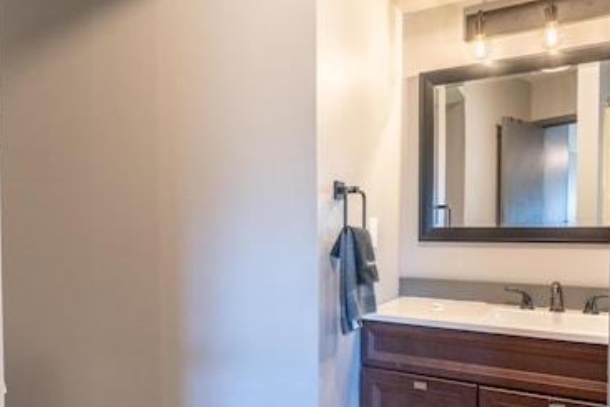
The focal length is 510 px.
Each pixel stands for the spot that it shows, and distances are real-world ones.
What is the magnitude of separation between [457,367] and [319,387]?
1.71ft

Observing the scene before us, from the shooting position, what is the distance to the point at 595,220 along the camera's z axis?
6.64ft

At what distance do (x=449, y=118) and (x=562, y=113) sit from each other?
45 centimetres

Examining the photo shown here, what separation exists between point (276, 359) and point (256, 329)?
11cm

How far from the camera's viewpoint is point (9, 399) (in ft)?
5.81

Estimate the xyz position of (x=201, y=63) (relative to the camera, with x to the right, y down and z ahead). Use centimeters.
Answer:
(-33, -44, 164)

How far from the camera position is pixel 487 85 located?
7.46ft

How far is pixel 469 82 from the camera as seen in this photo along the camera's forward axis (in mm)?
2298

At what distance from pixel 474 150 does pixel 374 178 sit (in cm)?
52

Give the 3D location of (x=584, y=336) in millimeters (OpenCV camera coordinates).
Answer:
(858, 414, 1556)

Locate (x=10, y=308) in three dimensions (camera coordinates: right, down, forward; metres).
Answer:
(-1.06, 0.38, 1.76)

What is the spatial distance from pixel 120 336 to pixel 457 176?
5.13 ft

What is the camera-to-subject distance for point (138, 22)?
1.68 m

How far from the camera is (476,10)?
228cm

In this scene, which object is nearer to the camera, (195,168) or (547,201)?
(195,168)

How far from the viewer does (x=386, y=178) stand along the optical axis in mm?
2236

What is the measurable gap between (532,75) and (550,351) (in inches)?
46.0

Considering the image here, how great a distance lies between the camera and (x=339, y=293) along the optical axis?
171cm

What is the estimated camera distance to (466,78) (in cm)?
230

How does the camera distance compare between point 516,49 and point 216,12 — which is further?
point 516,49

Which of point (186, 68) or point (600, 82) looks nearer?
point (186, 68)
